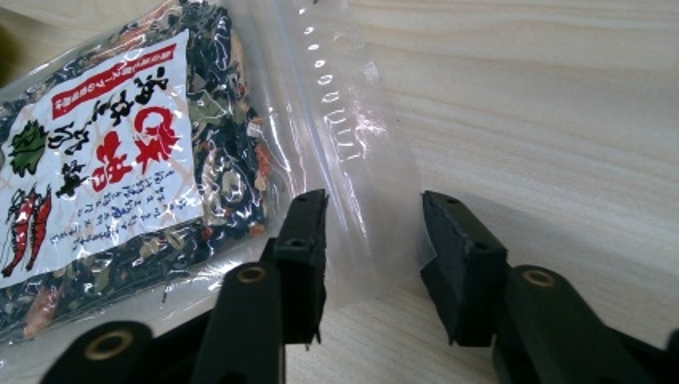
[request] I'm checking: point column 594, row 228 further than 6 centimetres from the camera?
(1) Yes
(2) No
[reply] (1) Yes
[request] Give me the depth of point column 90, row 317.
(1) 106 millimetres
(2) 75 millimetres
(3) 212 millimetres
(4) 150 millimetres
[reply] (4) 150 millimetres
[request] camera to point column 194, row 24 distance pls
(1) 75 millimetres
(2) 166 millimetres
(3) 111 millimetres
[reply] (2) 166 millimetres
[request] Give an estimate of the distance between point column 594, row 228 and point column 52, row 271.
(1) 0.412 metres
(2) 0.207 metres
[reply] (2) 0.207 metres
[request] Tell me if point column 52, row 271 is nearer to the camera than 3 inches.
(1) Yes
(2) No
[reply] (2) No
